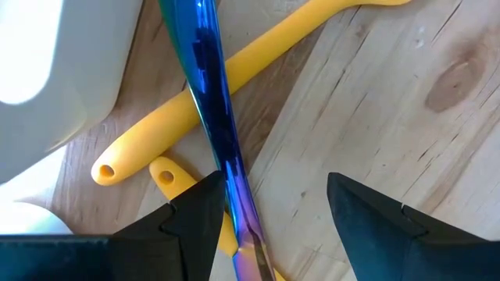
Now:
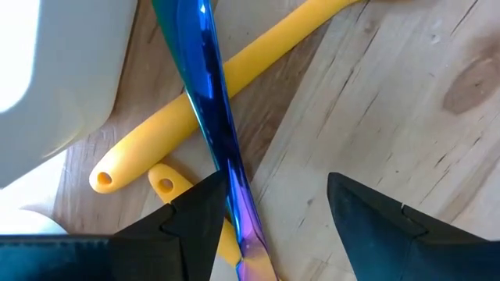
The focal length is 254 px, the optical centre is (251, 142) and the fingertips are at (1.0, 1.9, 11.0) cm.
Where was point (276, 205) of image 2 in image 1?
[271, 196]
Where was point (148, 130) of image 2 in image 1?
[149, 125]
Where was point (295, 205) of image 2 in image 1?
[289, 197]
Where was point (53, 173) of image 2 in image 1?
[53, 166]
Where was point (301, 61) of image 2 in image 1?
[297, 61]
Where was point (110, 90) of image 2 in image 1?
[113, 86]
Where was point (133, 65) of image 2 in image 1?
[137, 62]
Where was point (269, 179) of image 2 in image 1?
[265, 173]
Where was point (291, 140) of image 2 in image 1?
[286, 136]
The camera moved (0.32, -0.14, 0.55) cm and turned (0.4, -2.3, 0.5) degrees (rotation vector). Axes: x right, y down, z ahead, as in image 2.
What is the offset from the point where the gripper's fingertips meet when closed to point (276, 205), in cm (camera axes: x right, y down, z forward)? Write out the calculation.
Same point in image 1: (271, 196)
Lens distortion: small
With the camera's turn undone = (271, 196) rotated by (-0.4, 2.3, -0.5) degrees = (282, 198)
Disparity in y = 198 - 205 = -7 px, too small to triangulate
Depth by eye: about 11.1 cm
Right of the camera = (x - centre x) * depth / focal length = (276 - 251) * 11.1 / 254 = 1.1 cm
Down from the camera = (y - centre y) * depth / focal length = (205 - 142) * 11.1 / 254 = 2.8 cm
Offset = (right, down, depth) - fingertips = (1.1, 2.8, 11.1) - (1.0, 1.9, 11.0) = (0.1, 0.9, 0.1) cm
Between the fingers? yes
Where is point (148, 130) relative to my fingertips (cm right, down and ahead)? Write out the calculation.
Same point in image 1: (149, 125)
Lens distortion: small
With the camera's turn undone = (149, 125) rotated by (-0.4, 2.3, -0.5) degrees = (161, 128)
Disparity in x = 161 - 148 = 13 px
Pixels from centre = 161 - 251 = -90 px
Depth = (focal length * move right - pixels from centre * move ahead) / disparity = (254 * 0.32 - (-90) * 0.55) / 13 = (81.28 - (-49.5)) / 13 = 130.78 / 13 = 10.1 cm
Right of the camera = (x - centre x) * depth / focal length = (148 - 251) * 10.1 / 254 = -4.1 cm
Down from the camera = (y - centre y) * depth / focal length = (130 - 142) * 10.1 / 254 = -0.5 cm
Offset = (right, down, depth) - fingertips = (-4.1, -0.5, 10.1) - (1.0, 1.9, 11.0) = (-5.1, -2.4, -0.9) cm
Between the fingers? no
